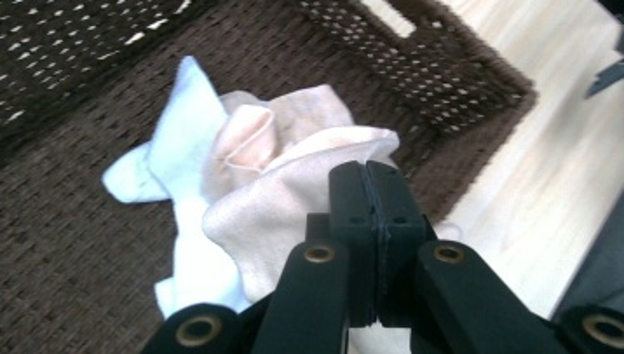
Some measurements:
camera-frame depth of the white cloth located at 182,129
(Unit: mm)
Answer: 276
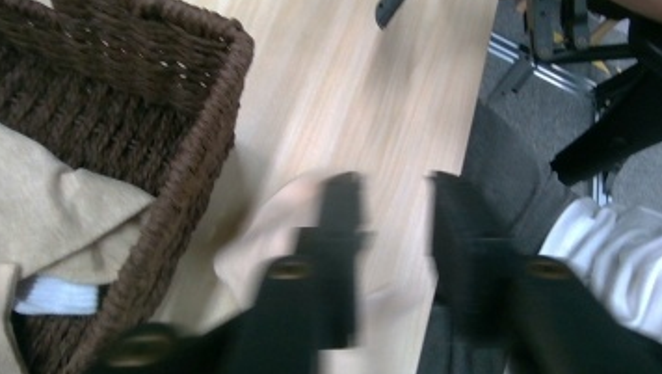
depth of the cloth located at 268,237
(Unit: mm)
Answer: 274
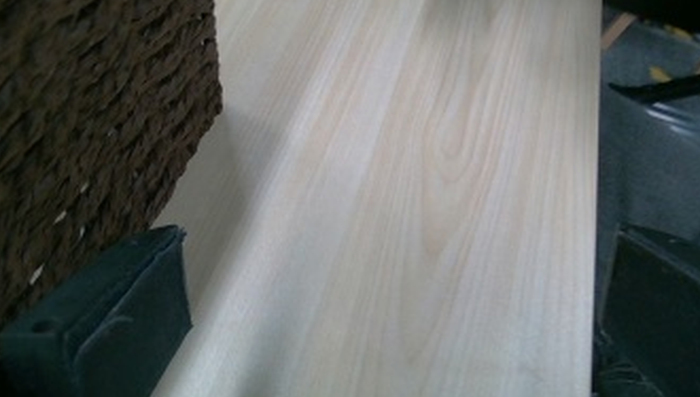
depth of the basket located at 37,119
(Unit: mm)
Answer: 94
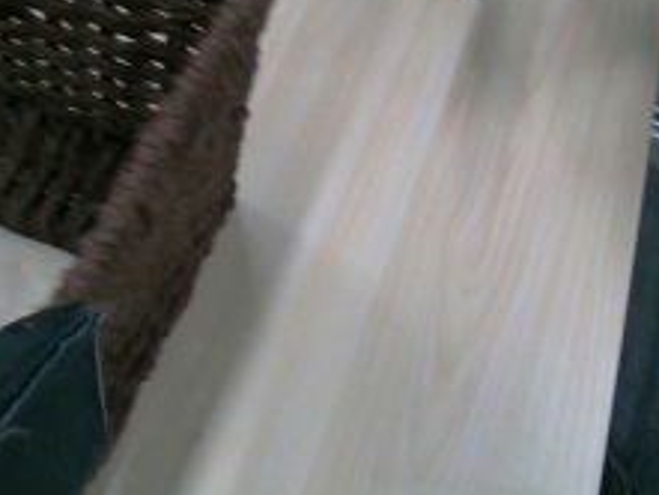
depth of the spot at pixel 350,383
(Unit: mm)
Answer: 243
